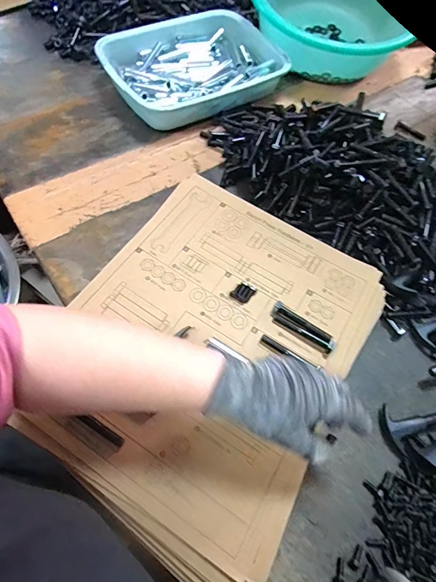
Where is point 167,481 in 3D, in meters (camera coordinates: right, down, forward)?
(-0.049, 0.184, 0.346)

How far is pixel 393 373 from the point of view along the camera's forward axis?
45.8 centimetres

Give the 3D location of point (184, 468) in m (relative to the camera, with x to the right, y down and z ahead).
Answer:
(-0.033, 0.174, 0.352)

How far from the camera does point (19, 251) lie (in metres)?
1.064

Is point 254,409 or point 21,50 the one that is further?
point 21,50

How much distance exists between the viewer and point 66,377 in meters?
0.251

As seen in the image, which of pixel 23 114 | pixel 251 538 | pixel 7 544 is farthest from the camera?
pixel 23 114

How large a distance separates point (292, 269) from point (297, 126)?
0.710 ft

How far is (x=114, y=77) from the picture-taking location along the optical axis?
606mm

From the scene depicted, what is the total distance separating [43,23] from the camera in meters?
0.784

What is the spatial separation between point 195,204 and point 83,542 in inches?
15.76

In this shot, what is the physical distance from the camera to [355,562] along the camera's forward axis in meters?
0.352

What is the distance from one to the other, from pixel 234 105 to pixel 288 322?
1.500 feet

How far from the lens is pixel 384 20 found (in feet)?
2.734

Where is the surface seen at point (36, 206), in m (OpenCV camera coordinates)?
(-0.271, -0.126, 0.529)

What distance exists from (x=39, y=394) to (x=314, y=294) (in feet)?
1.098

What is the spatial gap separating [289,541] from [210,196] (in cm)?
42.6

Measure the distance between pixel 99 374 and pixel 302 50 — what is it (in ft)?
2.478

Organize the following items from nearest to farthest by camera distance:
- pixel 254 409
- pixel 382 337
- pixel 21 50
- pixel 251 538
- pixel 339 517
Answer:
1. pixel 254 409
2. pixel 251 538
3. pixel 339 517
4. pixel 382 337
5. pixel 21 50

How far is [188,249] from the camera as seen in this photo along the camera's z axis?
473mm

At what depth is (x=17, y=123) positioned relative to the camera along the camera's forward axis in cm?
62.4

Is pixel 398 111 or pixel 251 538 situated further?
pixel 398 111
